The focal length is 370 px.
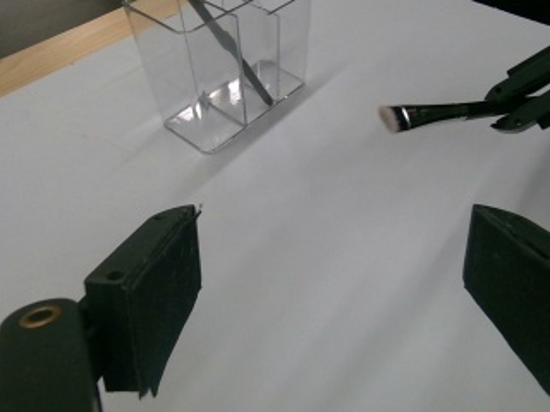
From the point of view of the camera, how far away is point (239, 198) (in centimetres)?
27.0

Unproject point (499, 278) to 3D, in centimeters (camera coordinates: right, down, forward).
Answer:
(4.9, 1.6, 7.9)

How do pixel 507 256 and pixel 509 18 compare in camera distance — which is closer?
pixel 507 256

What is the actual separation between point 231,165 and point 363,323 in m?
0.151

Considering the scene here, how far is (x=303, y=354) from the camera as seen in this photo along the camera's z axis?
0.675 ft

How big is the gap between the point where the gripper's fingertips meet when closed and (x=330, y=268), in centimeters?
13.1

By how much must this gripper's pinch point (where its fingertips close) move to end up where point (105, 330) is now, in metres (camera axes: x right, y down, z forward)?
(-0.045, 0.015, -0.046)

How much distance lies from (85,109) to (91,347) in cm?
31.7

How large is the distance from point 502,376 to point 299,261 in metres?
0.130

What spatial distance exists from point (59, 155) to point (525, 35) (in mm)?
489

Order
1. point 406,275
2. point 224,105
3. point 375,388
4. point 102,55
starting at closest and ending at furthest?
point 375,388 < point 406,275 < point 224,105 < point 102,55

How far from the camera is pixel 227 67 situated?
0.255 m

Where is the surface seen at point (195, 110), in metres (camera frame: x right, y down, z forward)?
(-0.056, -0.067, 0.263)

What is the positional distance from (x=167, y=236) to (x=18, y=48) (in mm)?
1751

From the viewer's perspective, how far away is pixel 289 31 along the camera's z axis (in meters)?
0.285

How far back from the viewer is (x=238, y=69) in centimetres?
26.4

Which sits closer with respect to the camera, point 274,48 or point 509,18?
point 274,48

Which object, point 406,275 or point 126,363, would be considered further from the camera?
point 406,275

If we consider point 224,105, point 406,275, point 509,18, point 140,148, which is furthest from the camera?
point 509,18

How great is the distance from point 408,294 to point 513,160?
15.7cm

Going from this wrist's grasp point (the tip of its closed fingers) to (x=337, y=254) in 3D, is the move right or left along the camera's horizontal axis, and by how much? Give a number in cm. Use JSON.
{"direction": "right", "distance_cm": 2.5}

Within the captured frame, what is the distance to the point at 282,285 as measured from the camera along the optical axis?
230mm

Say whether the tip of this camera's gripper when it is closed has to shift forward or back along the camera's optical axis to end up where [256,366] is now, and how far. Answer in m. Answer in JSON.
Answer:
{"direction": "forward", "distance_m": 0.091}

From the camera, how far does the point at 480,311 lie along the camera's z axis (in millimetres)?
218

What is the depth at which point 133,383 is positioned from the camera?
0.221 ft

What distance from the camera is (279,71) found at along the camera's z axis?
0.993 ft

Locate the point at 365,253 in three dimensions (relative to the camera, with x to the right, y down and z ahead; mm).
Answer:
(60, 31, 243)
